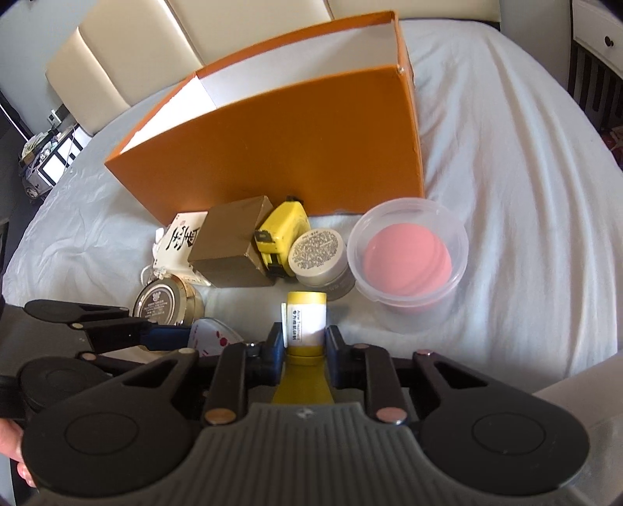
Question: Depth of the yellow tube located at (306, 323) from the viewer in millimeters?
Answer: 131 millimeters

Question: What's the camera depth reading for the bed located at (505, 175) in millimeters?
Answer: 193 millimeters

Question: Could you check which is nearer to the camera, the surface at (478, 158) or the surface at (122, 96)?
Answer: the surface at (478, 158)

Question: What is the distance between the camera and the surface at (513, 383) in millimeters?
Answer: 124 millimeters

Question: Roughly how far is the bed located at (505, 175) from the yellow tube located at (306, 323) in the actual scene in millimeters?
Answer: 202 millimeters

